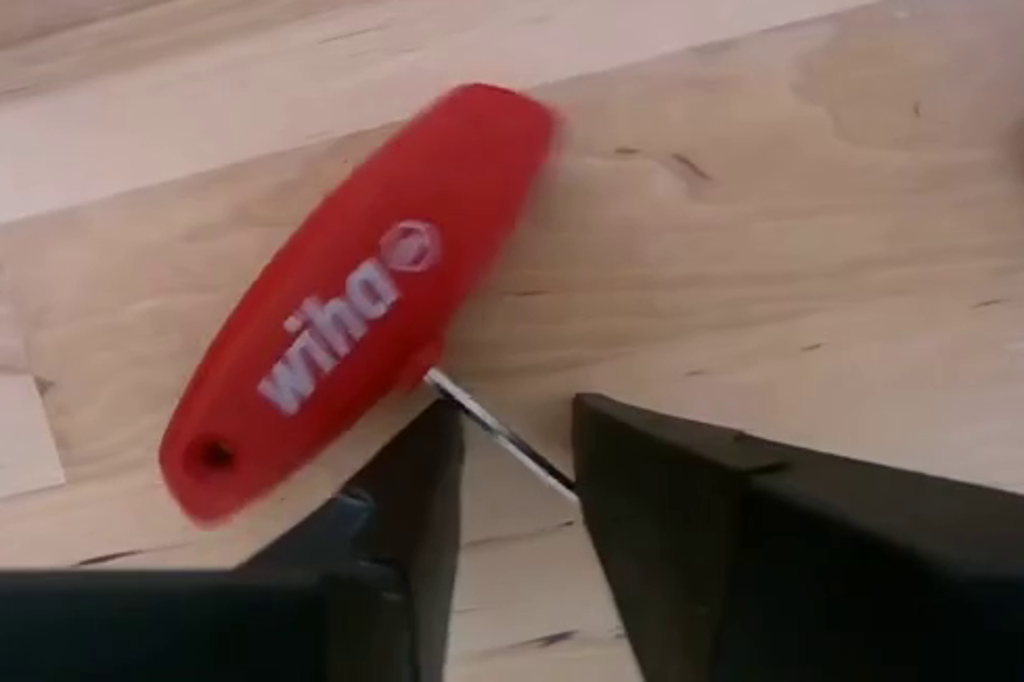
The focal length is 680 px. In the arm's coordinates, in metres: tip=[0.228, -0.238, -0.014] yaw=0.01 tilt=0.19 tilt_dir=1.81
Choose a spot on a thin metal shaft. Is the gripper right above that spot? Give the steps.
Thin metal shaft: at (436, 379)
Where the gripper would land: (516, 429)
Gap right in the image: about -0.012 m
Gap up in the image: about 0.009 m
Image right, in the arm's axes = (cos(yaw), sin(yaw)) = (cos(0.01), sin(0.01)) = (1.000, 0.010)
Image up, in the arm's axes = (-sin(yaw), cos(yaw)) = (-0.010, 1.000)
Move = gap right * image right + gap up * image up = -0.012 * (1.000, 0.010) + 0.009 * (-0.010, 1.000) = (-0.012, 0.009) m
Goal = tip + move = (0.228, -0.238) + (-0.012, 0.009) = (0.216, -0.229) m
Length of the move = sqrt((-0.012)^2 + 0.009^2) = 0.015 m
Lined up (within 0.02 m)? 0.015 < 0.02, so yes
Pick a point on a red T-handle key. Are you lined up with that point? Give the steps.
Red T-handle key: at (329, 337)
Where the gripper would land: (516, 429)
Gap right in the image: about -0.026 m
Gap up in the image: about 0.018 m
Image right, in the arm's axes = (cos(yaw), sin(yaw)) = (cos(0.01), sin(0.01)) = (1.000, 0.010)
Image up, in the arm's axes = (-sin(yaw), cos(yaw)) = (-0.010, 1.000)
Move = gap right * image right + gap up * image up = -0.026 * (1.000, 0.010) + 0.018 * (-0.010, 1.000) = (-0.026, 0.018) m
Goal = tip + move = (0.228, -0.238) + (-0.026, 0.018) = (0.202, -0.220) m
Length of the move = sqrt((-0.026)^2 + 0.018^2) = 0.032 m
Lined up (within 0.02 m)? 0.032 >= 0.02, so no
